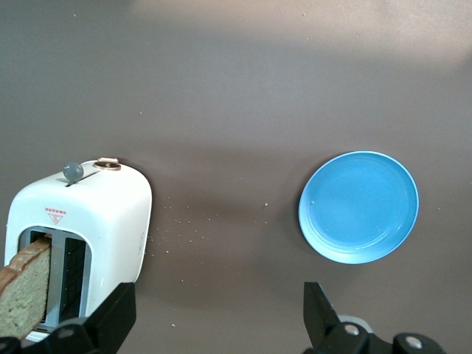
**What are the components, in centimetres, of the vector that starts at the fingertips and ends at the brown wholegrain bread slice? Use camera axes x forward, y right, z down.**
(15.1, -22.7, 4.7)

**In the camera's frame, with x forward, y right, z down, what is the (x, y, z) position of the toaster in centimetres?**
(33.1, -16.8, 3.9)

